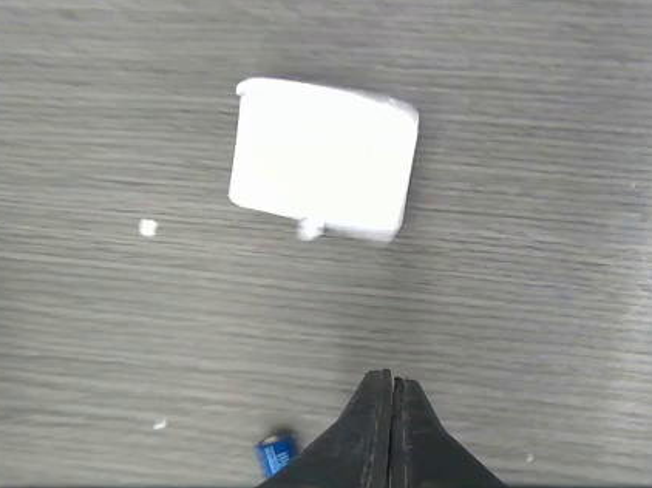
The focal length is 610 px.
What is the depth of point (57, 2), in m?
0.170
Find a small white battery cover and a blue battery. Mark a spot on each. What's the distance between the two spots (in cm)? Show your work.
Small white battery cover: pixel (323, 159), depth ≈ 17.1 cm
Blue battery: pixel (274, 453), depth ≈ 18.2 cm
Gap across the image ≈ 8.7 cm
Depth gap = 18.2 - 17.1 = 1.1 cm
Total distance = √(gap across the image² + depth gap²) = √(8.7² + 1.1²) = 8.8 cm
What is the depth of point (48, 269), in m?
0.186
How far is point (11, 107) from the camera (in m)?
0.178
